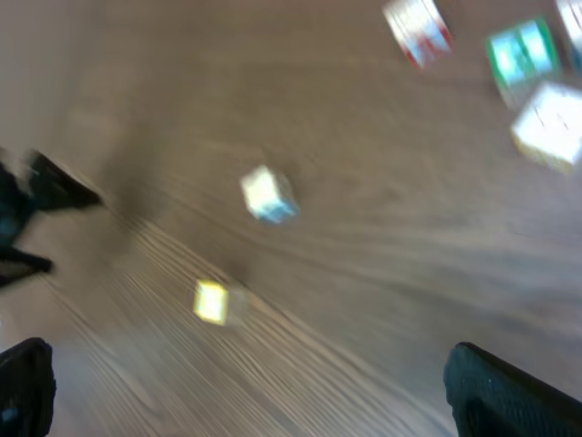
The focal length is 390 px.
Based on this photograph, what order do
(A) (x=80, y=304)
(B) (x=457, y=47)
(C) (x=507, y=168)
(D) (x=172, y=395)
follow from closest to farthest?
(C) (x=507, y=168) < (B) (x=457, y=47) < (D) (x=172, y=395) < (A) (x=80, y=304)

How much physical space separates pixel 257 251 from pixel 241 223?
0.113 feet

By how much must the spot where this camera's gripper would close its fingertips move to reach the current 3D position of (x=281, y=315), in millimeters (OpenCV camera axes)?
(0, 47, 238)

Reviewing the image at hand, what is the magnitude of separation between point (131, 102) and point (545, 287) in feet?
1.689

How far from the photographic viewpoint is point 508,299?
0.245m

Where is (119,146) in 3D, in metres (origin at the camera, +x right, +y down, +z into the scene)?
(-0.240, -0.101, 0.531)

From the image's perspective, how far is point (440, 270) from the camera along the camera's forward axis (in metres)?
0.269

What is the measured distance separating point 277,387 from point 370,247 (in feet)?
0.456

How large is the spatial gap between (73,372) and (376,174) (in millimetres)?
470

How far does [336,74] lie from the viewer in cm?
34.5

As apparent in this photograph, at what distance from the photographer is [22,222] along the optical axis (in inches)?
12.68

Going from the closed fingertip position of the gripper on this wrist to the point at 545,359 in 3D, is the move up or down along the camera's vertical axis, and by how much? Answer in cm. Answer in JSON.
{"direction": "down", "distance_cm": 4.4}

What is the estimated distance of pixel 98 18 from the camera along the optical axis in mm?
647

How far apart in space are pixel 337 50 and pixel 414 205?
0.158 meters

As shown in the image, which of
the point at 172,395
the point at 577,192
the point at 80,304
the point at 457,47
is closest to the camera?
the point at 577,192

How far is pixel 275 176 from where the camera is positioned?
0.331 meters

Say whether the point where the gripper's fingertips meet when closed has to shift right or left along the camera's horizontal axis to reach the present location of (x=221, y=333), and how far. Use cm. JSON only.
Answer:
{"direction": "left", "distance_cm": 5.8}

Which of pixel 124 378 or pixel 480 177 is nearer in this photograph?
pixel 480 177

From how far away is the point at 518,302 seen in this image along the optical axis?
0.242 metres

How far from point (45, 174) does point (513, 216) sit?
0.372 meters

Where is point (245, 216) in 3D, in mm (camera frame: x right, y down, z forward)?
(-44, -2, 376)

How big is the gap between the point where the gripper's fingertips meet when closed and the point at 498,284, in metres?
0.204

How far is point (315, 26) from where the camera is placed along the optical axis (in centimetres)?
36.7

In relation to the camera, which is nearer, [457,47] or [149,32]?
[457,47]

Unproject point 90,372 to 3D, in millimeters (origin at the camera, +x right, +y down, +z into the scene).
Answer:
(-255, 195, 479)

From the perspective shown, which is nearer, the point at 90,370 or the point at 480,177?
the point at 480,177

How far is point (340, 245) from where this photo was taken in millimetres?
313
